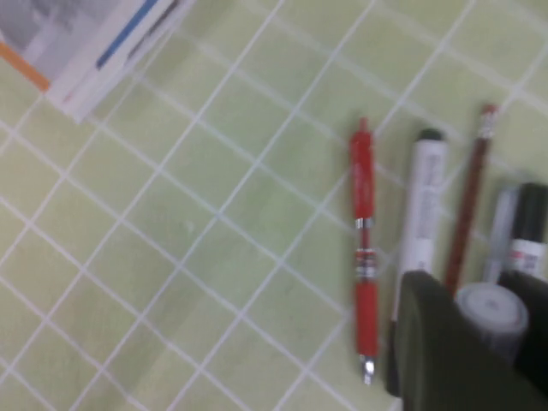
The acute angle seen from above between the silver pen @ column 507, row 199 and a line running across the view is 78 degrees.
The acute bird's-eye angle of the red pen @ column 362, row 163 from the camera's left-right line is 89 degrees.
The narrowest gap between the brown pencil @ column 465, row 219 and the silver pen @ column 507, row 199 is 0.4 inches.
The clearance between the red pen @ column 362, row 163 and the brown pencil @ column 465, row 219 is 1.5 inches.
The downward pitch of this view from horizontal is 78 degrees.
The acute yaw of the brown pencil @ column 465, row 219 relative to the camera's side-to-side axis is 75 degrees.
